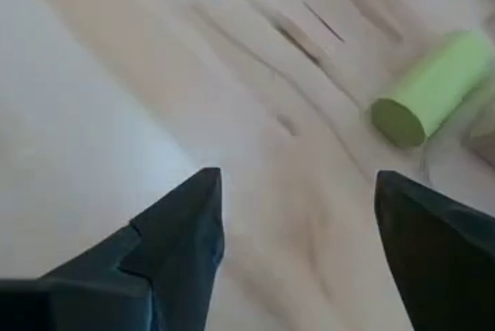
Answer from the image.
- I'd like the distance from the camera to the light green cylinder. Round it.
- 20 cm
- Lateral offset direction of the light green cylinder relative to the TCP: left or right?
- right
